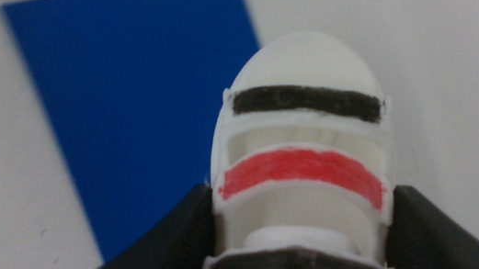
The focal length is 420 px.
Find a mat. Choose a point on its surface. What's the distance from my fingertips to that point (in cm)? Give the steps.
Where the fingertips would meet: pixel (302, 213), depth ≈ 11.9 cm
Mat: pixel (123, 95), depth ≈ 18.9 cm
Forward = object depth − fingertip depth = 18.9 − 11.9 = 7.0 cm
Right of the fingertips ≈ -7.7 cm
Down from the fingertips ≈ -3.5 cm
Straight-line distance = √(forward² + right² + down²) = √(7.0² + (-7.7)² + (-3.5)²) = 11.0 cm
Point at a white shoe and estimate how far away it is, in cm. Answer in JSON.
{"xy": [302, 150], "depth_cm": 10.4}
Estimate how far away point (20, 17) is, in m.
0.175
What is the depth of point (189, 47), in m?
0.200
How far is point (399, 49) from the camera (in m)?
0.246
